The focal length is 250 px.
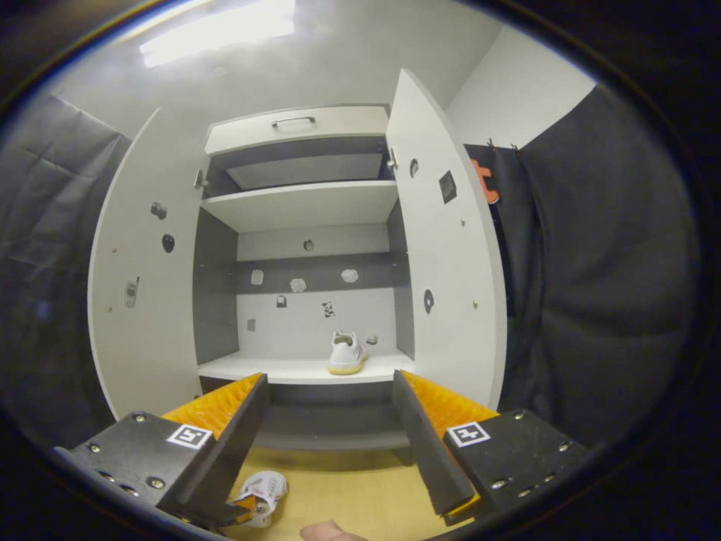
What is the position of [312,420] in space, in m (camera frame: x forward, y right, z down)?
(0.512, -0.113, 0.448)

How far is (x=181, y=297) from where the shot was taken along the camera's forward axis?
392 mm

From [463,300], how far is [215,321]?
61.0 centimetres

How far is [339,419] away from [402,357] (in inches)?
10.14

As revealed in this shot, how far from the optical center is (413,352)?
21.69 inches

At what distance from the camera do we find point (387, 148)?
616 mm

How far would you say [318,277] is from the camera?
2.485ft

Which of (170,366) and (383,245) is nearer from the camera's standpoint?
(170,366)

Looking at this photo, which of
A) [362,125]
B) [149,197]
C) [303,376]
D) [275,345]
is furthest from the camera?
[275,345]

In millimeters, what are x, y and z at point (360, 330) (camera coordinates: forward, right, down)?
(744, 2, 217)

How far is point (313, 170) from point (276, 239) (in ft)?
0.940

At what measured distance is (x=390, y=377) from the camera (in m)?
0.445

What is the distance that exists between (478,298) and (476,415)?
0.174 metres

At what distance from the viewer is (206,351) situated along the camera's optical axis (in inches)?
19.06

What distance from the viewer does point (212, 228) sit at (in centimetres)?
57.1

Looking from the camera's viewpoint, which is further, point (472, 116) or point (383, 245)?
point (472, 116)

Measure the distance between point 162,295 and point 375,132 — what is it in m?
0.670

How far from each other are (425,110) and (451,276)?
0.287 m

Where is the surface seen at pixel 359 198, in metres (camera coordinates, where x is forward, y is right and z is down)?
(0.608, 0.001, -0.213)

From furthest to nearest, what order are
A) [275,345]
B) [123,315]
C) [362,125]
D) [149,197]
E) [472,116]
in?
[472,116]
[275,345]
[362,125]
[149,197]
[123,315]

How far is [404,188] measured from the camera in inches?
18.44

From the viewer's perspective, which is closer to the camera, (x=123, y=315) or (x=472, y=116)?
(x=123, y=315)

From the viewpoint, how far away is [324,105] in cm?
58.3
